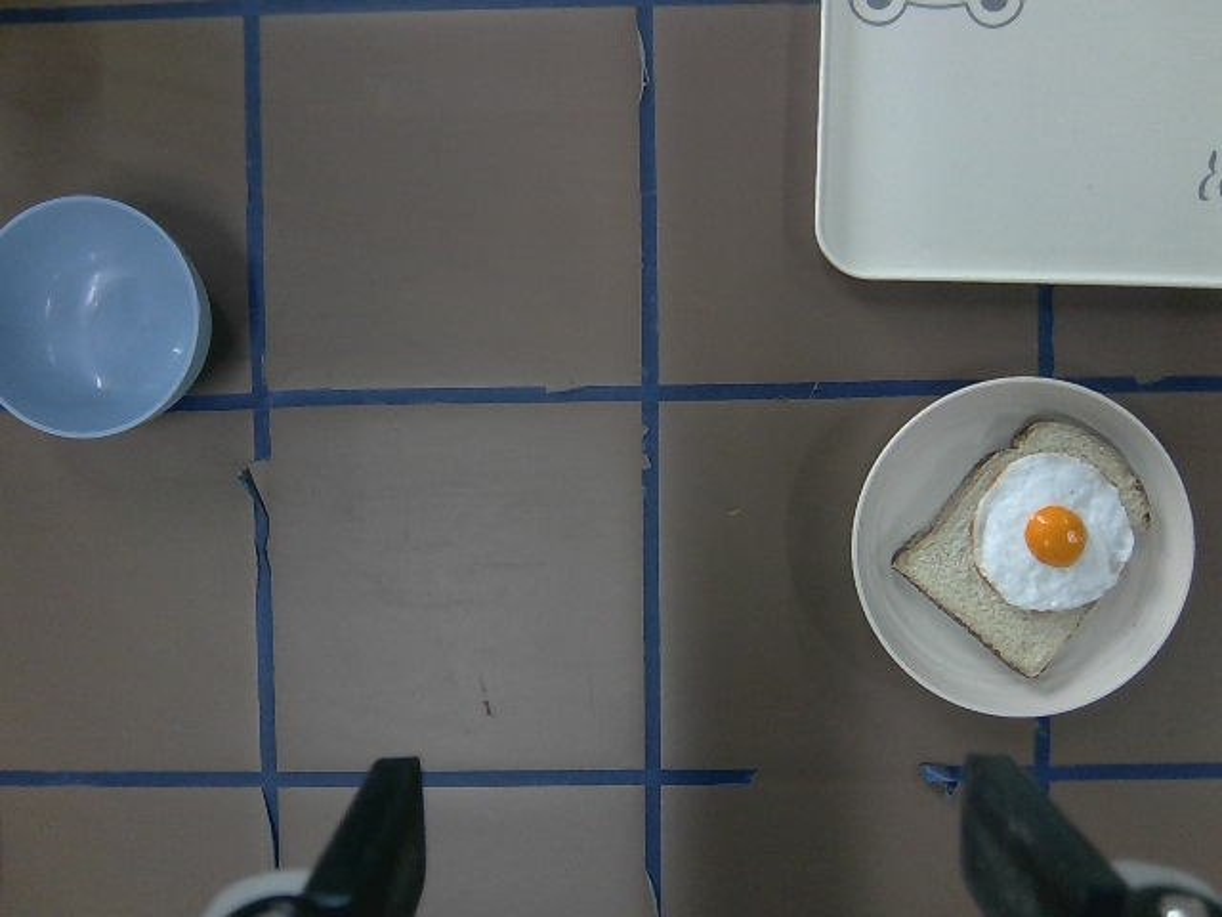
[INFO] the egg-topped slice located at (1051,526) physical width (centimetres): 9
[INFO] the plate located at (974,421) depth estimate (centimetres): 53
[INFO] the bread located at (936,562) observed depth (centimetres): 52
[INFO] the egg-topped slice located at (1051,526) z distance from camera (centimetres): 51
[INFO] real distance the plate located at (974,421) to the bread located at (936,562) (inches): 3
